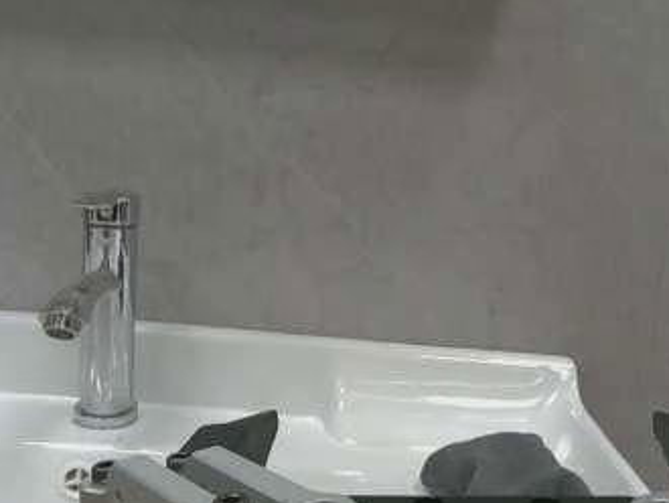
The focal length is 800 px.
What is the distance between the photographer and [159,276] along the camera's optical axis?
0.722m

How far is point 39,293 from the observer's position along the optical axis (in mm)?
728

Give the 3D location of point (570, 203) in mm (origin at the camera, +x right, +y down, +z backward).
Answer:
(213, -43, -698)

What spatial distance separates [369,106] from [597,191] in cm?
21.8

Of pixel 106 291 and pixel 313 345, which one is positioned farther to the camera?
pixel 313 345

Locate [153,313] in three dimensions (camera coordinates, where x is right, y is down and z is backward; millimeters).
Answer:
(-160, 55, -728)

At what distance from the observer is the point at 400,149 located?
2.289 feet

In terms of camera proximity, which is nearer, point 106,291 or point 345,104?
point 106,291

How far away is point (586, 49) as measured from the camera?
2.226 ft

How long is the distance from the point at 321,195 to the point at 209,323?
0.501 ft

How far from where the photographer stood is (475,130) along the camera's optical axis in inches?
27.27

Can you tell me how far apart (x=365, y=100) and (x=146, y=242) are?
9.02 inches

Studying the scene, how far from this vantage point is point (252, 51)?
0.691 m

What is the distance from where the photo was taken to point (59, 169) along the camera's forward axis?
712 mm

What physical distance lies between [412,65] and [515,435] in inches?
12.81

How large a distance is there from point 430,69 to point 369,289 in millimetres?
202

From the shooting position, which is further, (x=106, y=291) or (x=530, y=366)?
(x=530, y=366)

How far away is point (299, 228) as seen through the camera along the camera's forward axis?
2.332 ft

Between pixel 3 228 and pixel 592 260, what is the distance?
1.713 ft

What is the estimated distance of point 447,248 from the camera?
708 millimetres

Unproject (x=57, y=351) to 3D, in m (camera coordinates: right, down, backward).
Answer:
(-0.234, 0.086, -0.706)
